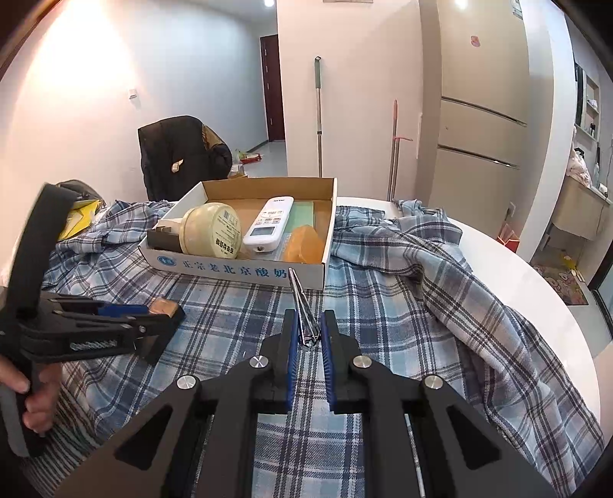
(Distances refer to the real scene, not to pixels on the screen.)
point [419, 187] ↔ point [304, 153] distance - 0.820 m
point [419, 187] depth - 1.313 m
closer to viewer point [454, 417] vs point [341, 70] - point [454, 417]
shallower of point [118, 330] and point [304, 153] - point [118, 330]
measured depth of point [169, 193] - 1.347 m
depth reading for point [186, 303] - 0.227 m
